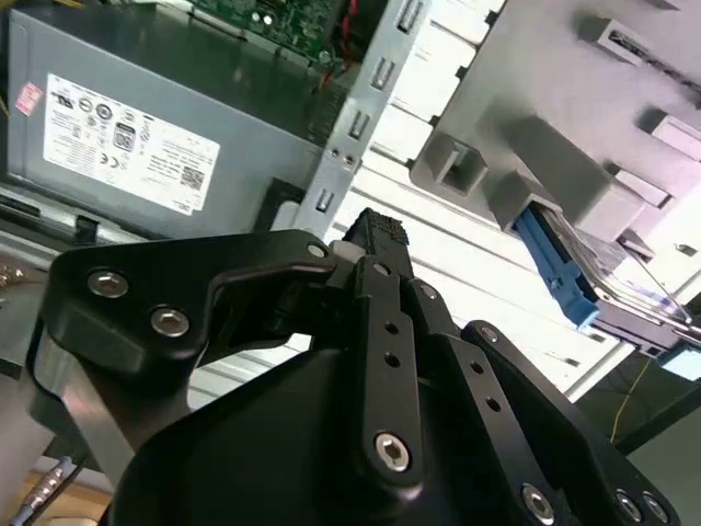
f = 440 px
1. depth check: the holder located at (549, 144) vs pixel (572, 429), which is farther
the holder located at (549, 144)
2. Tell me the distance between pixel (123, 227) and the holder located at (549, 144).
roughly 27.2 cm
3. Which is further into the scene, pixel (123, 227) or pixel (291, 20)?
pixel (291, 20)
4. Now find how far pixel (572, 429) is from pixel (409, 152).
roughly 29.1 cm
